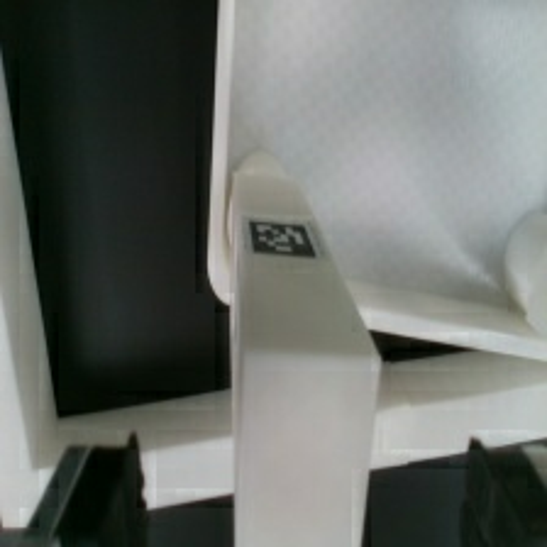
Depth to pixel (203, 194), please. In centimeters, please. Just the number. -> 21
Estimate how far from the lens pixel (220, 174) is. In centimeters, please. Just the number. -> 18
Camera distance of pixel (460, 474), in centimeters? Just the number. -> 26
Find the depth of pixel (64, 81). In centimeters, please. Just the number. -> 20
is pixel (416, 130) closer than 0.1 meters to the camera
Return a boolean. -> False
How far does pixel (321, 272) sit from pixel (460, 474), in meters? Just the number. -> 0.20
